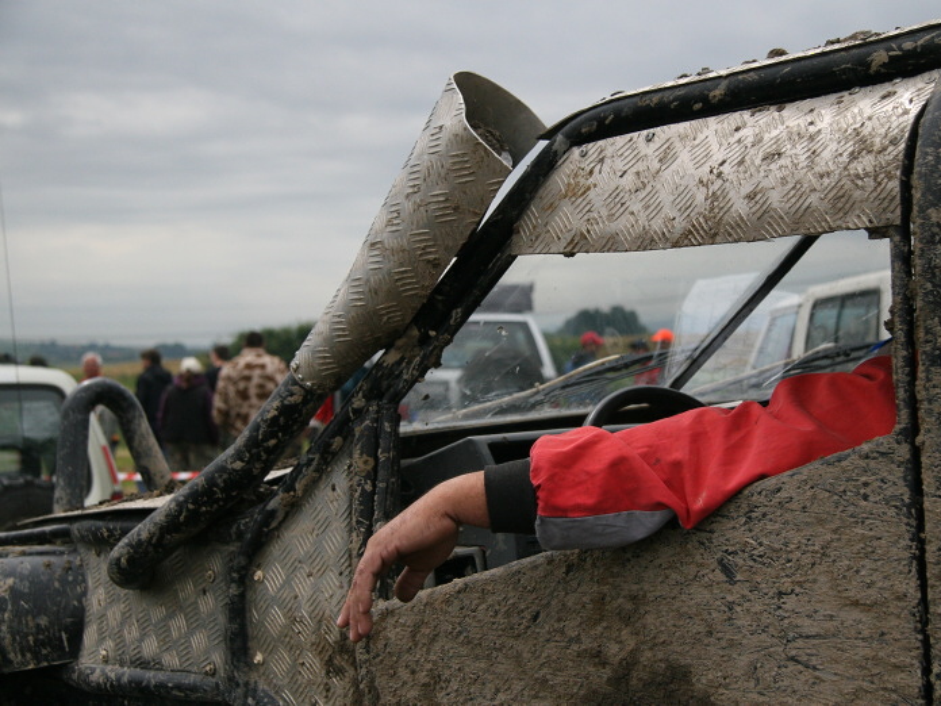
Quick one: depth of the diamond plate metal panel near <732, 179>? Reply in plain English. Its depth is about 216 cm.
Quick one: depth of the grey sleeve cuff near <511, 498>? Reply in plain English. Its depth is about 219 cm.
Quick one: depth of the red sleeve? Reply in plain English. Its depth is about 214 cm.
Quick one: depth of the surface at <326, 524>? Reply in plain English. Its depth is about 248 cm.
Quick one: depth of the surface at <814, 543>? Reply in plain English. Its depth is about 206 cm.
